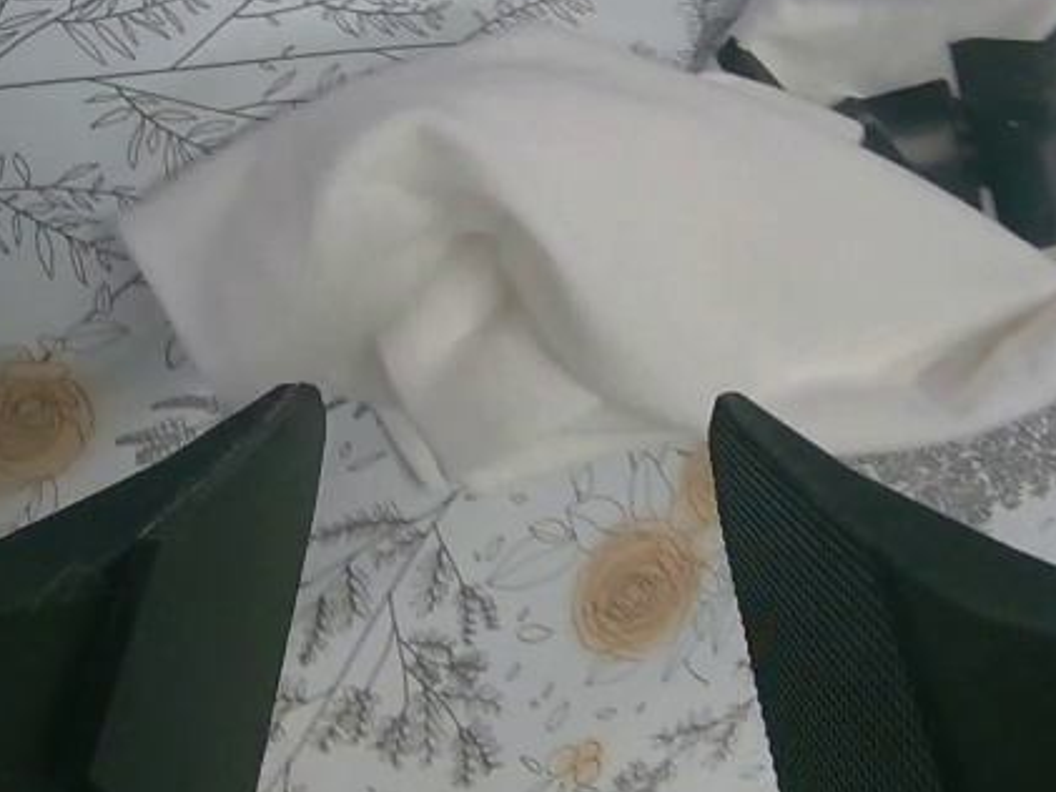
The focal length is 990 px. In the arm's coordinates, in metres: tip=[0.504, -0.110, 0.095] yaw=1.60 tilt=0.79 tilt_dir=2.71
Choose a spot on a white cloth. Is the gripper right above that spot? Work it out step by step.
White cloth: at (533, 241)
Going straight down, the gripper lands at: (409, 338)
Gap right in the picture ≈ 0.018 m
Gap up in the picture ≈ 0.020 m
Picture right, in the arm's axes = (cos(yaw), sin(yaw)) = (cos(1.60), sin(1.60)) = (-0.029, 1.000)
Picture up, in the arm's axes = (-sin(yaw), cos(yaw)) = (-1.000, -0.029)
Move = gap right × picture right + gap up × picture up = 0.018 × (-0.029, 1.000) + 0.020 × (-1.000, -0.029) = (-0.021, 0.017) m
Goal = tip + move = (0.504, -0.110) + (-0.021, 0.017) = (0.483, -0.093) m
Length of the move = √((-0.021)² + 0.017²) = 0.027 m
Lined up (within 0.02 m)? 0.027 ≥ 0.02, so no
